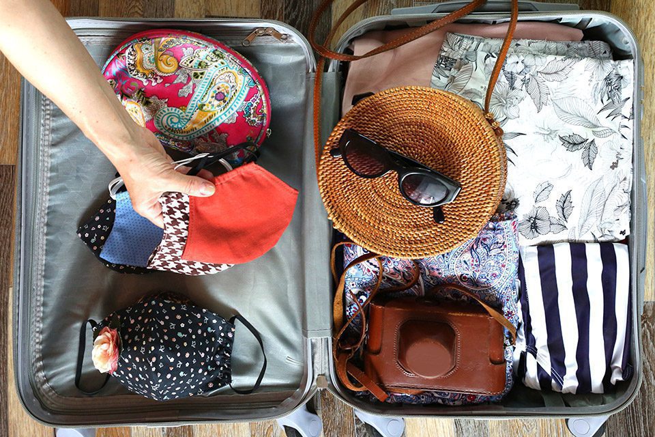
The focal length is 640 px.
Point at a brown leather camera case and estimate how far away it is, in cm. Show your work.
Location: (434, 347)
Edge pixels: (369, 337), (504, 358)
Size in pixels = sqrt((504 - 369)^2 + (358 - 337)^2) = 137 px
Real size: about 15.1 cm
Distance from the camera = focal length * real size / size in pixels = 640 * 15.1 / 137 = 70.5 cm
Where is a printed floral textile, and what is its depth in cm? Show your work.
Location: (559, 138)
Edge pixels: (525, 46), (600, 240)
Size in pixels = sqrt((600 - 525)^2 + (240 - 46)^2) = 208 px
Real size: about 23.3 cm
Distance from the camera = focal length * real size / size in pixels = 640 * 23.3 / 208 = 71.7 cm
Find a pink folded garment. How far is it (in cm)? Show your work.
Location: (427, 54)
Edge pixels: (347, 76), (578, 29)
Size in pixels = sqrt((578 - 347)^2 + (76 - 29)^2) = 236 px
Real size: about 27.2 cm
Distance from the camera = focal length * real size / size in pixels = 640 * 27.2 / 236 = 73.8 cm
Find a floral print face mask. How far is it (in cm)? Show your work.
Location: (165, 348)
Edge pixels: (80, 345), (263, 352)
Size in pixels = sqrt((263 - 80)^2 + (352 - 345)^2) = 183 px
Real size: about 20.7 cm
Distance from the camera = focal length * real size / size in pixels = 640 * 20.7 / 183 = 72.4 cm
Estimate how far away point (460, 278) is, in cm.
72.7
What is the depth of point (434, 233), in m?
0.660
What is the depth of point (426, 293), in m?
0.738
